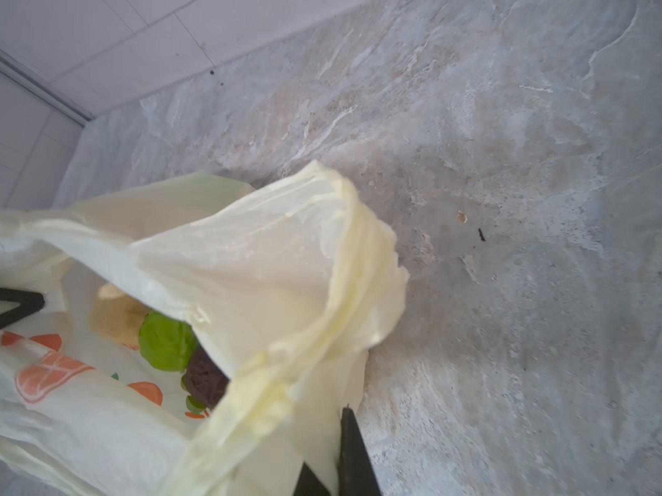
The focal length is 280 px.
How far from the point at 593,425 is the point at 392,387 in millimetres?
125

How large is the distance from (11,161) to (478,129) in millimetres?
908

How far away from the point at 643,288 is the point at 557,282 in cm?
4.5

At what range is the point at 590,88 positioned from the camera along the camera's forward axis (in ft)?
0.778

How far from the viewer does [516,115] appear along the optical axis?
255mm

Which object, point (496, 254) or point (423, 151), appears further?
point (423, 151)

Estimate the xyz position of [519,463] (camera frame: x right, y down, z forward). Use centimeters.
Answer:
(12.3, 13.1, 16.9)

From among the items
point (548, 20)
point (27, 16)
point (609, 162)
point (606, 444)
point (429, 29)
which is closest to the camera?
point (606, 444)

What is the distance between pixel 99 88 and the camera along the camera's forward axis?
1.880 feet

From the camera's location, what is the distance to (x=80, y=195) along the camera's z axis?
22.43 inches

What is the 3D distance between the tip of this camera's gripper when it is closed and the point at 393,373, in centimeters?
14.3

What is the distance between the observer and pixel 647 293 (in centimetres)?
17.6

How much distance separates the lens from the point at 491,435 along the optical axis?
0.180 metres

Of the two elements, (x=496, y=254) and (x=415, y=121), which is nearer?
(x=496, y=254)

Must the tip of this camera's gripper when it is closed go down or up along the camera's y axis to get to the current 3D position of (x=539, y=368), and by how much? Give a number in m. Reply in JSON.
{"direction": "down", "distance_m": 0.021}

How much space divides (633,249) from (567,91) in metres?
0.138

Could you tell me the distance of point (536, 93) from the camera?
0.835 feet

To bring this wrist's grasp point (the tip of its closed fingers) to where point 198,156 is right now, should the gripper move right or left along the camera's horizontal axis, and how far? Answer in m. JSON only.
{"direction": "left", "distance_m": 0.204}

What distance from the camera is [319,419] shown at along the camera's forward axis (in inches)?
3.13

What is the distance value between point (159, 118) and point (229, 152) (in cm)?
23.8

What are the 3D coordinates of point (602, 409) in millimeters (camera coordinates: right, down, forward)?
(169, 94, 164)

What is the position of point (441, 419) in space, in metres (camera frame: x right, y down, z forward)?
(0.081, 0.117, 0.195)

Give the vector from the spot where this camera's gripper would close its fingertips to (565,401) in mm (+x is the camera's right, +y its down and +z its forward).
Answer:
(152, 36, 81)

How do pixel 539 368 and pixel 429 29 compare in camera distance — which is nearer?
pixel 539 368

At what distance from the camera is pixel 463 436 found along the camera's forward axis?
0.186m

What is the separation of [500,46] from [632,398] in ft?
0.987

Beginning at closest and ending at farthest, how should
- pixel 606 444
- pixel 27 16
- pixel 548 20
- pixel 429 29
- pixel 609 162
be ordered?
pixel 606 444 < pixel 609 162 < pixel 548 20 < pixel 429 29 < pixel 27 16
